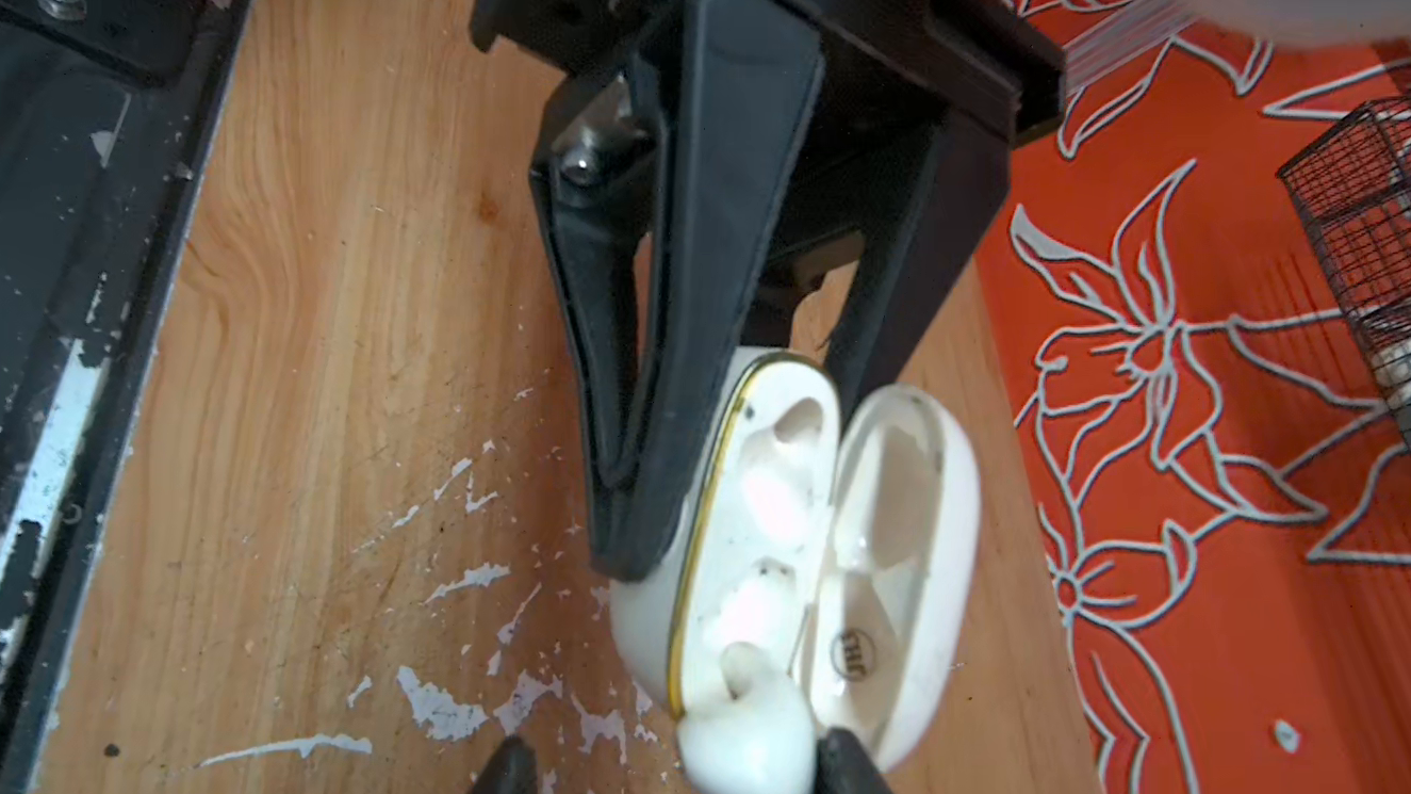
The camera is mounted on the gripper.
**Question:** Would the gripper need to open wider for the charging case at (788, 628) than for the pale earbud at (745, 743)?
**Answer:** yes

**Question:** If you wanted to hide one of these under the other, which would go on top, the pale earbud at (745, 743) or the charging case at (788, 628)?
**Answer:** the charging case

